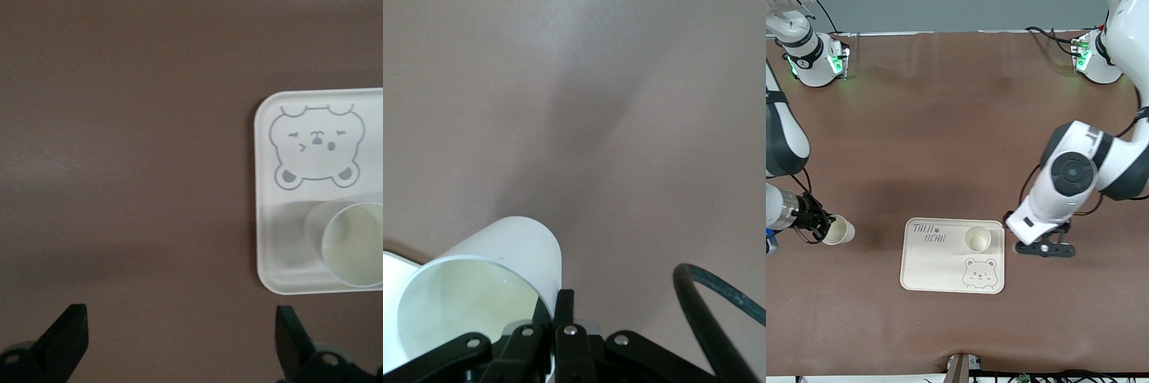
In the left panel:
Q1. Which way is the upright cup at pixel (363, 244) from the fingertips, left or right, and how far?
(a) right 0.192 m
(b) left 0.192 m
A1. a

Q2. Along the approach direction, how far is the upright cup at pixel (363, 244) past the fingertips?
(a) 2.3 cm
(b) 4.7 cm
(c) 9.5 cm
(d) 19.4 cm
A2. d

